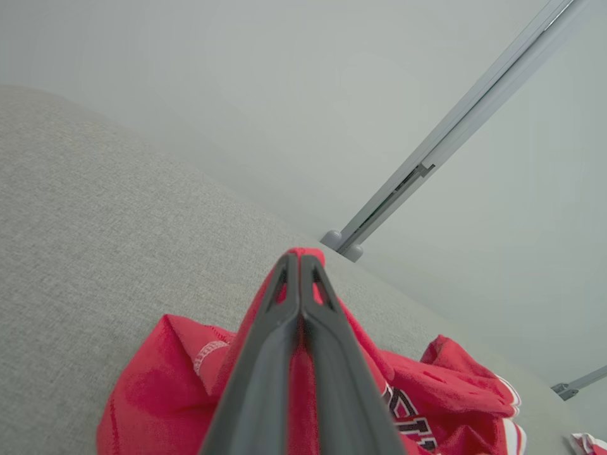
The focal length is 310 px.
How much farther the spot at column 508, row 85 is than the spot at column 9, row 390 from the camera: 45.6 cm.
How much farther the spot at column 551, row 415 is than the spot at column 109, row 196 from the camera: 18.8 cm.
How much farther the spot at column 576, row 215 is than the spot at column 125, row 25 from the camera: 10.7 cm.
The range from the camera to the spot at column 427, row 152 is 68.5 cm.
